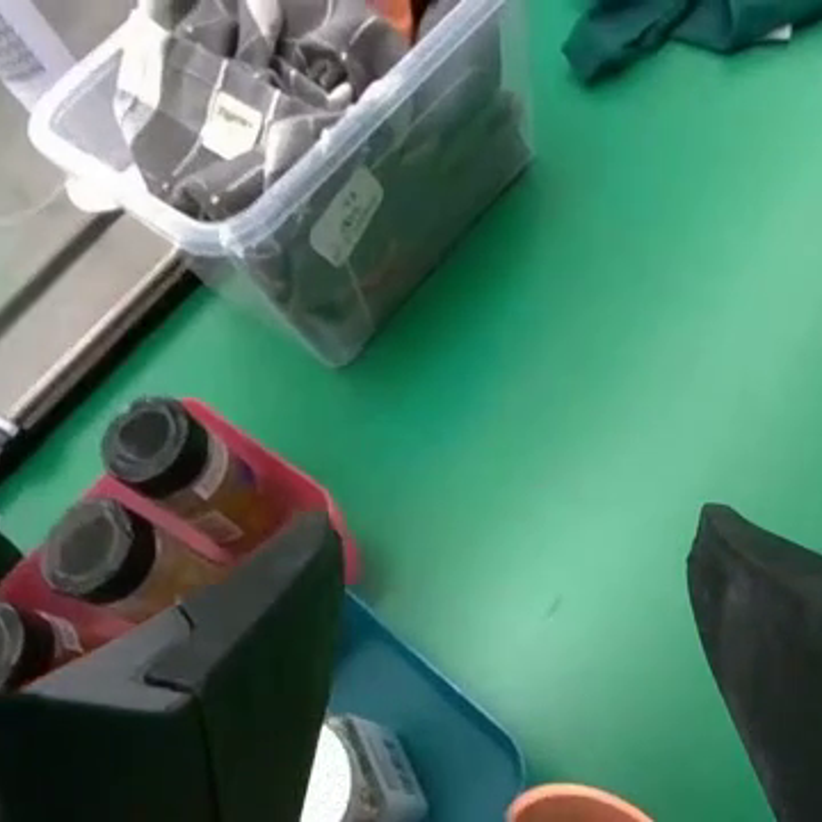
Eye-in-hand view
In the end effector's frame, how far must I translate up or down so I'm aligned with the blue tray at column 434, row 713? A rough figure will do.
8 inches down
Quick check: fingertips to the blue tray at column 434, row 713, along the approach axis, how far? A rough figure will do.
7 inches
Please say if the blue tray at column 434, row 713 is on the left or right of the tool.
Left
